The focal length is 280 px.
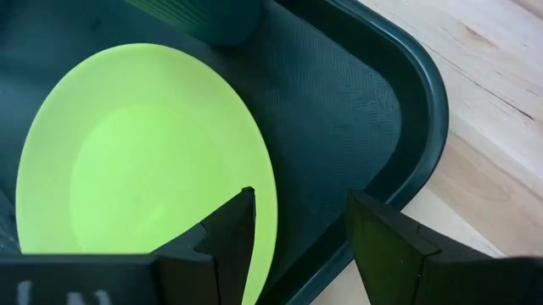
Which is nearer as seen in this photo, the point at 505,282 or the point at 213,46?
the point at 505,282

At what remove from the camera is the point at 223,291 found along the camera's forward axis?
0.065 m

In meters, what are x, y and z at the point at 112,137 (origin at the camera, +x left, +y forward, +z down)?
(0.142, 0.243, -0.016)

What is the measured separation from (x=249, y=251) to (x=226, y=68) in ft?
0.534

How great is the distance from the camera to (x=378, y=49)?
16.7 cm

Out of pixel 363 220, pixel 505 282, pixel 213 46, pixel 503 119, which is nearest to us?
pixel 505 282

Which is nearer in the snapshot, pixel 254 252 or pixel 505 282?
pixel 505 282

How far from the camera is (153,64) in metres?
0.211

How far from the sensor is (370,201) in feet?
0.302

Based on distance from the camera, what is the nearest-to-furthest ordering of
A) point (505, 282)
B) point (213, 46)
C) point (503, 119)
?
point (505, 282), point (503, 119), point (213, 46)

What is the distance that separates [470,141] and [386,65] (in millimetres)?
69

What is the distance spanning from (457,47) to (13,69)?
1.343 ft

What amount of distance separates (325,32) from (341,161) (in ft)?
0.296

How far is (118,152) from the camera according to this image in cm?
24.1

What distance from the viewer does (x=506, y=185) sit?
161 millimetres

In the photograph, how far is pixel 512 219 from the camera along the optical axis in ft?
0.523

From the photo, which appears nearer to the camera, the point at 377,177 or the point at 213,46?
the point at 377,177

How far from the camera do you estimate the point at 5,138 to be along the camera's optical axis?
11.55 inches

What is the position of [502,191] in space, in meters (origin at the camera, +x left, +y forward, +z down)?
(-0.135, 0.161, 0.021)

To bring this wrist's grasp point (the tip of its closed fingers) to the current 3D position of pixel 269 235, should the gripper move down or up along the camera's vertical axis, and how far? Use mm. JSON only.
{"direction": "down", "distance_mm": 34}

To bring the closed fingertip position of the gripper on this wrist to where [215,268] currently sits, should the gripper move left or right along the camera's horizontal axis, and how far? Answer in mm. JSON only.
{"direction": "left", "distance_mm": 23}

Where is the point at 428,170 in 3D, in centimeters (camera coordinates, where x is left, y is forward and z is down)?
(-8.6, 15.3, 0.8)

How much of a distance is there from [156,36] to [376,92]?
189mm

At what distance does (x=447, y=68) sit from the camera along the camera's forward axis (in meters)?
0.172

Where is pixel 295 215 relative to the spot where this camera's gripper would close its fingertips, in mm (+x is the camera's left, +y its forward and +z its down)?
(-5, 88, 24)

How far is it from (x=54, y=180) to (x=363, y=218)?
0.284m

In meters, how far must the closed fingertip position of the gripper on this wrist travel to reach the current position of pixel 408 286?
0.051
